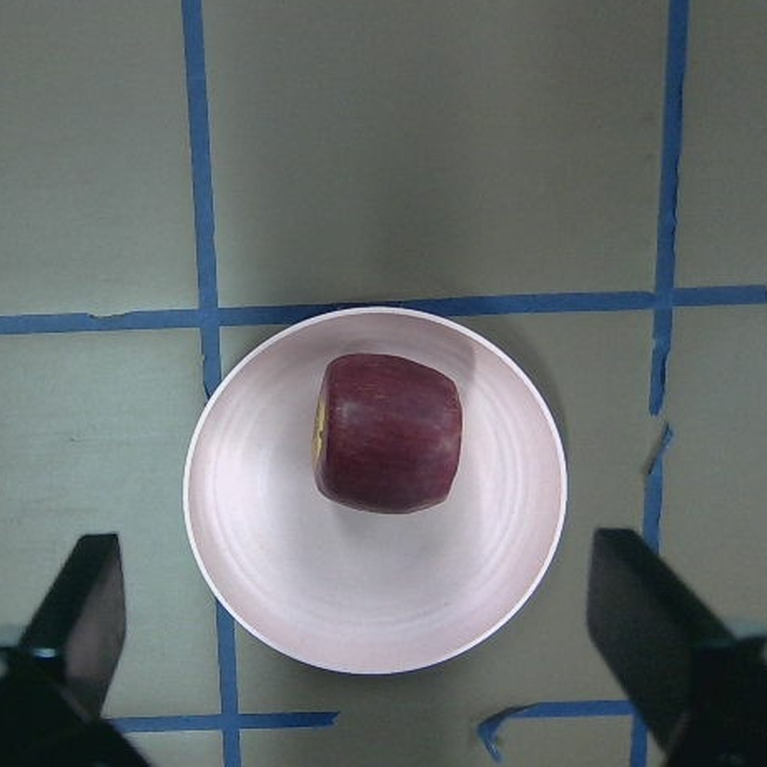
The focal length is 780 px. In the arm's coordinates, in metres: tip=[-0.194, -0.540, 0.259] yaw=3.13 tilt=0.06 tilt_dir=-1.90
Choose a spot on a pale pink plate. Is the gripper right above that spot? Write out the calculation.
Pale pink plate: pixel (348, 591)
Going straight down, the gripper lands at: (325, 382)
Offset right in the picture: about 0.013 m
Offset up in the picture: about -0.128 m
Picture right, in the arm's axes = (cos(yaw), sin(yaw)) = (cos(3.13), sin(3.13)) = (-1.000, 0.012)
Picture up, in the arm's axes = (-sin(yaw), cos(yaw)) = (-0.012, -1.000)
Move = offset right * picture right + offset up * picture up = 0.013 * (-1.000, 0.012) + (-0.128) * (-0.012, -1.000) = (-0.011, 0.128) m
Target = tip + move = (-0.194, -0.540) + (-0.011, 0.128) = (-0.205, -0.412) m
Length of the move = sqrt((-0.011)^2 + 0.128^2) = 0.128 m
Lined up (within 0.02 m)? 0.128 >= 0.02, so no
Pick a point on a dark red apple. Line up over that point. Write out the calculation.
Dark red apple: pixel (390, 410)
Going straight down, the gripper lands at: (325, 382)
Offset right in the picture: about 0.028 m
Offset up in the picture: about -0.011 m
Picture right, in the arm's axes = (cos(yaw), sin(yaw)) = (cos(3.13), sin(3.13)) = (-1.000, 0.012)
Picture up, in the arm's axes = (-sin(yaw), cos(yaw)) = (-0.012, -1.000)
Move = offset right * picture right + offset up * picture up = 0.028 * (-1.000, 0.012) + (-0.011) * (-0.012, -1.000) = (-0.028, 0.011) m
Target = tip + move = (-0.194, -0.540) + (-0.028, 0.011) = (-0.222, -0.529) m
Length of the move = sqrt((-0.028)^2 + 0.011^2) = 0.030 m
Lined up before moving (within 0.02 m)? 0.030 >= 0.02, so no
